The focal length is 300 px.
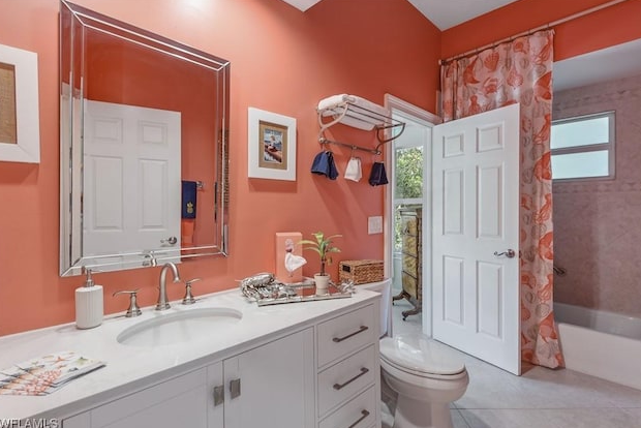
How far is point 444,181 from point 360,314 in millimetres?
1882

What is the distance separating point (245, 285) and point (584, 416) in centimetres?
219

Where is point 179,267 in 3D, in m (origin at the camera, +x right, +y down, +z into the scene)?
(-0.62, 0.23, 1.32)

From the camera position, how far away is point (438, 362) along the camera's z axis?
5.11 ft

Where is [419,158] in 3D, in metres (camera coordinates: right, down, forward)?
(1.34, -0.75, 4.18)

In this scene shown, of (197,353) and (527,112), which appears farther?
(527,112)

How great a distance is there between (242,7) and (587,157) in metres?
3.39

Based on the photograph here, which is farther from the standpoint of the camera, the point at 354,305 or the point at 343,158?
the point at 343,158

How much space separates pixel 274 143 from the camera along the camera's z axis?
5.37 feet

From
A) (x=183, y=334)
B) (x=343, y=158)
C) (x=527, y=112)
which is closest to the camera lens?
(x=183, y=334)

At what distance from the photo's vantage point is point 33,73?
3.17 feet

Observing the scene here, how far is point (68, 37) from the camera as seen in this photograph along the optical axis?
1.04m

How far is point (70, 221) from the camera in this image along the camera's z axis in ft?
3.43

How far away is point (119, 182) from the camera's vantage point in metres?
1.17

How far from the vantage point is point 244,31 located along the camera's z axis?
1528 millimetres

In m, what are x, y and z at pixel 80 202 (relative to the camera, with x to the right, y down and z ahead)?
(-0.85, -0.04, 1.07)

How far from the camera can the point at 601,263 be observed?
2.92 metres

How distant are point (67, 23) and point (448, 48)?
3.04m

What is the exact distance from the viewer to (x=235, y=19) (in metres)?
1.49

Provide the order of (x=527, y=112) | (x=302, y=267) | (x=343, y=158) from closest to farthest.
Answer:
1. (x=302, y=267)
2. (x=343, y=158)
3. (x=527, y=112)

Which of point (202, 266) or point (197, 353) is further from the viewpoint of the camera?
point (202, 266)

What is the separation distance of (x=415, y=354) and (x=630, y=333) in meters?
2.39

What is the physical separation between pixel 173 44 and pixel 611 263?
153 inches
